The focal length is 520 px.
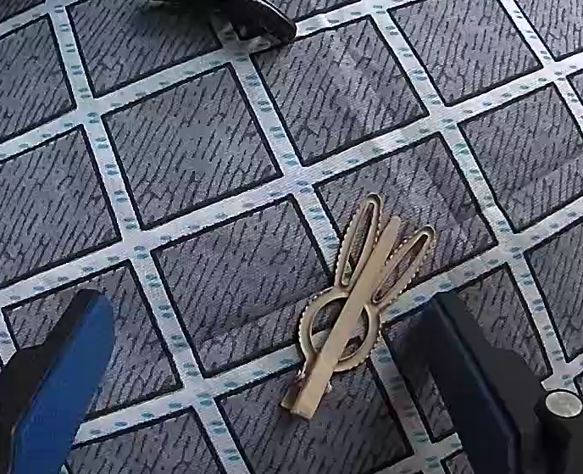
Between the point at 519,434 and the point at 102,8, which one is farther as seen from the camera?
the point at 102,8

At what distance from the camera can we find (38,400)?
0.255 ft

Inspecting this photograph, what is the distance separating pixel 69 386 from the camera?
9.1cm

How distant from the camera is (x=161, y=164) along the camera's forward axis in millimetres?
129

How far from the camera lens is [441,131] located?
0.436 ft

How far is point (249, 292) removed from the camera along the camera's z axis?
0.405ft

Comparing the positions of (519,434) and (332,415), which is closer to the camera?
(519,434)

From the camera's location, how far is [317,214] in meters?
0.128

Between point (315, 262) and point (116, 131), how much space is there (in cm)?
6.1

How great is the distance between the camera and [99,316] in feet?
0.354

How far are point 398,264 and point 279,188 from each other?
3.5cm

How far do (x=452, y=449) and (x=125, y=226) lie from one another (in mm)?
99

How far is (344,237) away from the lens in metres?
0.126

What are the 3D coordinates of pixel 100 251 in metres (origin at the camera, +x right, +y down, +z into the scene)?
(-0.047, 0.004, 0.123)

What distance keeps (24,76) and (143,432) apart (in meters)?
0.101

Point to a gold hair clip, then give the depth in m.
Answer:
(359, 298), 0.123 m

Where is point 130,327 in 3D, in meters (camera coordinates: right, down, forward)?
(-0.038, 0.023, 0.122)

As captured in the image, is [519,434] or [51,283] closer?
[519,434]
